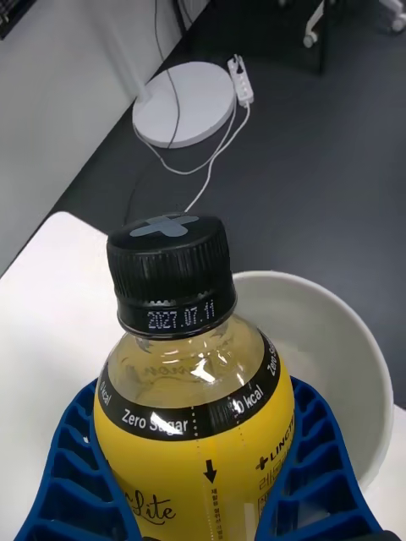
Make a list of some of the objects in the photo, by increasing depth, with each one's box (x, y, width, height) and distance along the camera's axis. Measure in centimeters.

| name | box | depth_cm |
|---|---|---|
| white bowl | [234, 271, 159, 218] | 36.1 |
| white caster wheel | [303, 31, 15, 18] | 168.2 |
| white round base | [133, 62, 102, 86] | 169.6 |
| white power strip | [228, 55, 26, 52] | 171.1 |
| white caster wheel | [278, 0, 11, 8] | 188.4 |

